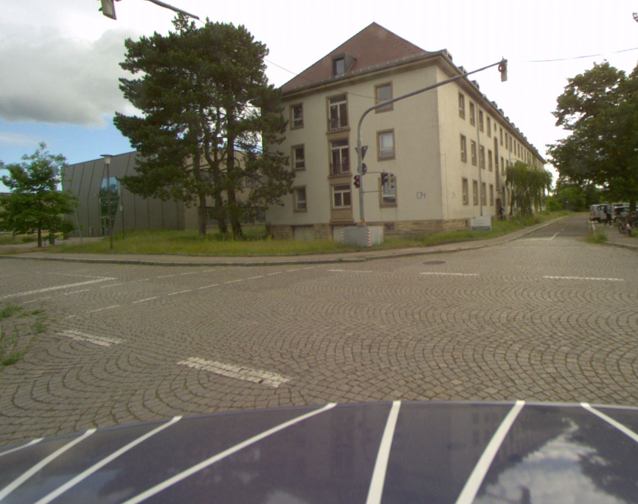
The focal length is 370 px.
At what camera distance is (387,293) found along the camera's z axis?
25.7 feet

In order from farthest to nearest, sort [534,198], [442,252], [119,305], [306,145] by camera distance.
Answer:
[534,198]
[306,145]
[442,252]
[119,305]

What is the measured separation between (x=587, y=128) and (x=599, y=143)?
1454 mm

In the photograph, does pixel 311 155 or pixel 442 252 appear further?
pixel 311 155

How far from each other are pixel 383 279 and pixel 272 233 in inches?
996

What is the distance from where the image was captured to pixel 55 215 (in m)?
33.4

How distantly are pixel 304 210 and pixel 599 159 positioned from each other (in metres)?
23.6

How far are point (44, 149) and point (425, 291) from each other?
111ft

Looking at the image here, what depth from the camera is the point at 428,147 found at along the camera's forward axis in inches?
925

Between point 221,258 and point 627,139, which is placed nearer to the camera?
point 221,258

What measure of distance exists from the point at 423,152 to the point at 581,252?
45.6 feet

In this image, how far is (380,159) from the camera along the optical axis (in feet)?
85.5

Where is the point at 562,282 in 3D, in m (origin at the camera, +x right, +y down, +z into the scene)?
(5.42, 0.71, 7.28)

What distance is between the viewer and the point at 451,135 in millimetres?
24535

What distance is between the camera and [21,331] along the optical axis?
24.7 feet

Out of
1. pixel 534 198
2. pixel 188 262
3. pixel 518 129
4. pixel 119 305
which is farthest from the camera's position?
pixel 518 129

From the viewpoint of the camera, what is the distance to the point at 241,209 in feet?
86.4

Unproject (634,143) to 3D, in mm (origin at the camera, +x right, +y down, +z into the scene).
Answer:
(20916, -7108, 19937)

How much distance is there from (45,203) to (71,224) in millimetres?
2089

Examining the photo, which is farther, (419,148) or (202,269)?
(419,148)

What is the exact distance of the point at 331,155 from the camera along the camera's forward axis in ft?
95.1

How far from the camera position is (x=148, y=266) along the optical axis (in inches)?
671

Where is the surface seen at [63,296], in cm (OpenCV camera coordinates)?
(-609, 102, 1082)
